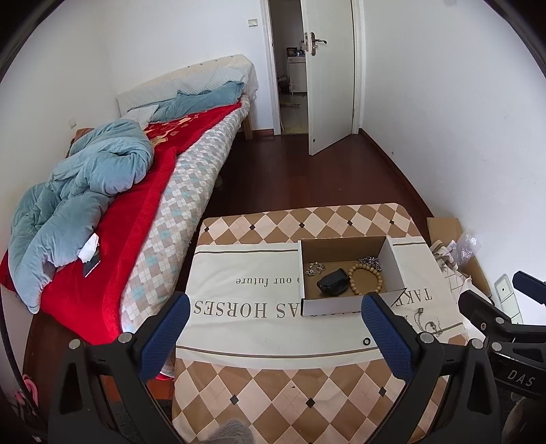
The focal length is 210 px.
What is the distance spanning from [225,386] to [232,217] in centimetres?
40.2

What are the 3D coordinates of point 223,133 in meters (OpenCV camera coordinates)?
(-0.279, -0.539, 1.034)

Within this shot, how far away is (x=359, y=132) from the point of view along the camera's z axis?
2.01 metres

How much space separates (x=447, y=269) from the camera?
1.988ft

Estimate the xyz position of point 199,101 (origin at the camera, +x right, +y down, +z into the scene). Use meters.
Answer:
(-0.637, -1.112, 1.452)

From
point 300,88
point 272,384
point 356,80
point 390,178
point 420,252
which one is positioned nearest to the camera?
point 272,384

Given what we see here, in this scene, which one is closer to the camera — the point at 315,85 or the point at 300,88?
the point at 315,85

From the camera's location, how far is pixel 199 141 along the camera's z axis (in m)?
0.90

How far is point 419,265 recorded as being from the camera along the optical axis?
38.9 centimetres

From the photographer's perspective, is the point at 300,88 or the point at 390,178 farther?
the point at 300,88

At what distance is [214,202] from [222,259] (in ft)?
3.17

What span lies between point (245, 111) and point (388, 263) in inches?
61.42

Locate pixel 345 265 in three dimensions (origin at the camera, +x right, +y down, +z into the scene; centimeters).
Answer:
(14.6, 7.0, 41.3)

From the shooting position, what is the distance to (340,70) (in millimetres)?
1362

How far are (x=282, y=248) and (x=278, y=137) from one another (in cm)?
188.3

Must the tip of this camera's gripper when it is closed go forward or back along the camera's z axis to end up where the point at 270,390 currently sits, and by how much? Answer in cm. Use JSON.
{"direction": "forward", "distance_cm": 13.0}

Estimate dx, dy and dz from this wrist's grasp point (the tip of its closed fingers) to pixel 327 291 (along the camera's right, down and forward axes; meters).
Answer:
(0.090, 0.066, 0.210)

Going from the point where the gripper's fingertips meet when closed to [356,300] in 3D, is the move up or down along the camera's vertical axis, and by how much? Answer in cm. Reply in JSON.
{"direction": "down", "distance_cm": 7.5}

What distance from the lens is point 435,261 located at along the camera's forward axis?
38.9cm

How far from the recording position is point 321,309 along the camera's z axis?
326 millimetres

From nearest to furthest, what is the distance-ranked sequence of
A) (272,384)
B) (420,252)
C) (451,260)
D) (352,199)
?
1. (272,384)
2. (420,252)
3. (451,260)
4. (352,199)

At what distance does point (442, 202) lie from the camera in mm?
884

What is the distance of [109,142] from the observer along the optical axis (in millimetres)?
598

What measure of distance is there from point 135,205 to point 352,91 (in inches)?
83.28

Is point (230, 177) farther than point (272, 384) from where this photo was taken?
Yes

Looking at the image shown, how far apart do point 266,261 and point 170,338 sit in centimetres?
36.1

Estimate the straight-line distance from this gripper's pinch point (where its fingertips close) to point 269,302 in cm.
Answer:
26.1
